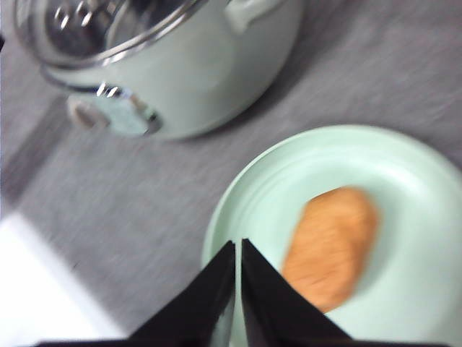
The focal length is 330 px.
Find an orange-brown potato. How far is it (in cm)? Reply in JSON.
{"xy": [334, 235], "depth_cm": 21.1}
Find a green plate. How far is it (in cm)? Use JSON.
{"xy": [406, 299], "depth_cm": 22.9}
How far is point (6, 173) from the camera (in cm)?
44.8
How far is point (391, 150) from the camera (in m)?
0.253
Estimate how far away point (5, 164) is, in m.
0.455
